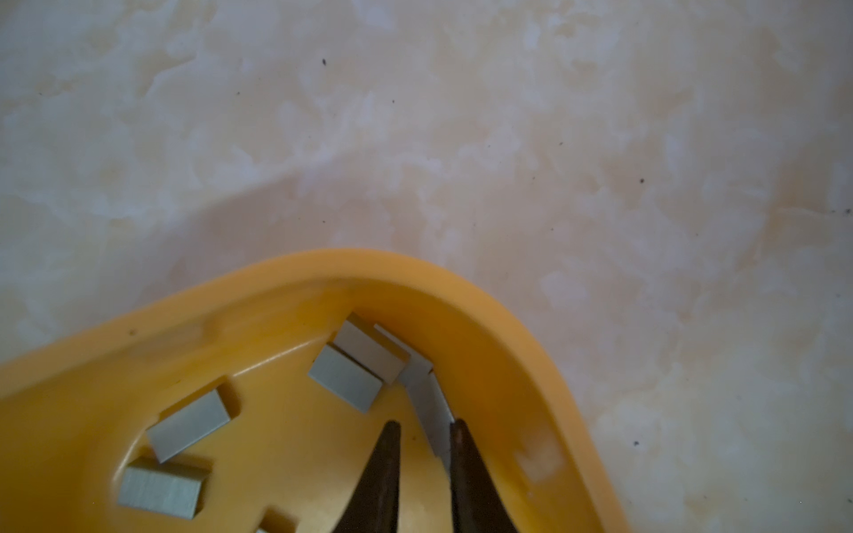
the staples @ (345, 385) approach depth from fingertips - 1.9 cm
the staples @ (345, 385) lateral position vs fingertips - 2.8 cm to the left
